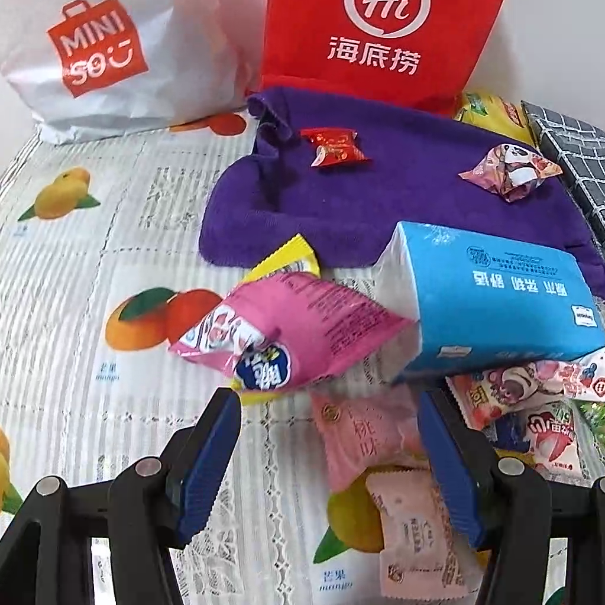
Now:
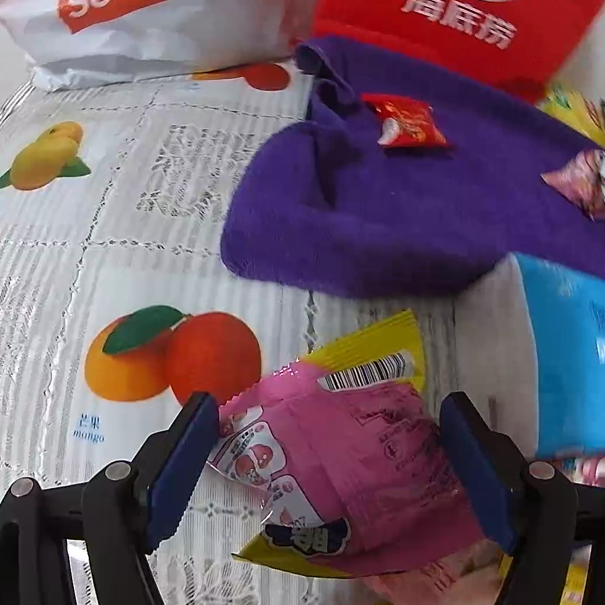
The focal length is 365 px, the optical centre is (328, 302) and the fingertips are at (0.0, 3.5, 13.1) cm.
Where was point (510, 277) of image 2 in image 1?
[398, 237]
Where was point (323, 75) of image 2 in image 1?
[266, 119]
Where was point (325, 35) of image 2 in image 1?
[270, 86]
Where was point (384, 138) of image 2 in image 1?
[315, 161]
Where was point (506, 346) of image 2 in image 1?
[399, 283]
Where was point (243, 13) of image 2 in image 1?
[206, 76]
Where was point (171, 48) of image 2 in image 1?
[152, 108]
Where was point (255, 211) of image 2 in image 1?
[219, 219]
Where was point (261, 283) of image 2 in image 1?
[228, 268]
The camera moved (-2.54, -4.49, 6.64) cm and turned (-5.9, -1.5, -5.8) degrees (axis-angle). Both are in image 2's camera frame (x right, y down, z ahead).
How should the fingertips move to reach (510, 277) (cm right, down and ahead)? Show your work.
In image 1: (398, 237)
Lens distortion: too large to triangulate
Estimated depth ≈ 14.1 cm
Right of the camera ≈ 7.8 cm
Down from the camera ≈ -1.0 cm
From the fingertips = (right, down, depth) − fingertips = (7.8, -1.0, 14.1) − (0.0, 3.5, 13.1) = (7.8, -4.5, 1.0) cm
Between the fingers? no
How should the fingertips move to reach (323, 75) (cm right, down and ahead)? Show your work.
In image 1: (266, 119)
Lens distortion: too large to triangulate
Estimated depth ≈ 21.7 cm
Right of the camera ≈ -0.3 cm
Down from the camera ≈ -15.7 cm
From the fingertips = (right, down, depth) − fingertips = (-0.3, -15.7, 21.7) − (0.0, 3.5, 13.1) = (-0.3, -19.2, 8.6) cm
Between the fingers? no
